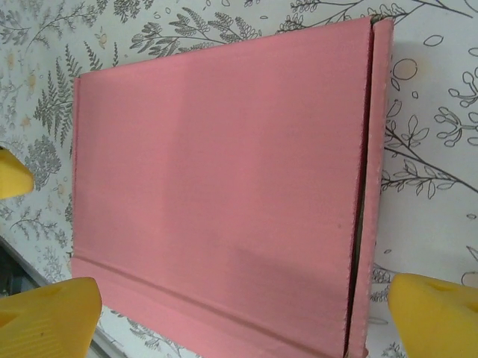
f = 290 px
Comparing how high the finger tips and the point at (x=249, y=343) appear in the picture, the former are higher.
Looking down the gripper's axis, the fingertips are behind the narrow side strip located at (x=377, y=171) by 26 mm.
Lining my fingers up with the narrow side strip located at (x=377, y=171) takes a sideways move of 48 mm right.
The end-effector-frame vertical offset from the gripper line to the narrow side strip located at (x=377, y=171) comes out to 30 mm up.
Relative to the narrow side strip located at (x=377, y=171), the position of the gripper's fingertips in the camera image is lower.
